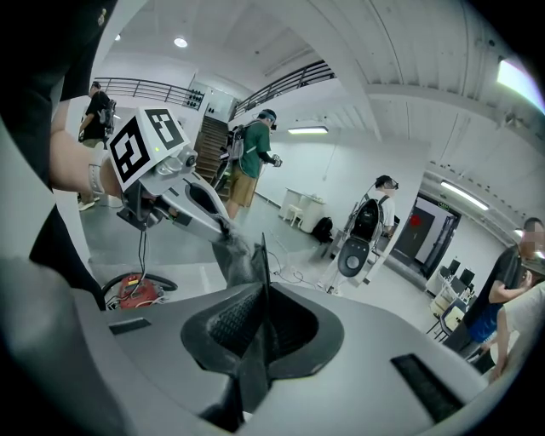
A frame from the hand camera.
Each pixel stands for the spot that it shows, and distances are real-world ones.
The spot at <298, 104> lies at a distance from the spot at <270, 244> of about 261 centimetres.
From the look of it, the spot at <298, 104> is 196 centimetres from the camera.
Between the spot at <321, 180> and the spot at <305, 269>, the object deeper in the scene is the spot at <321, 180>.
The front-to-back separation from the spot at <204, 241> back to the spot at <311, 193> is 176 centimetres.
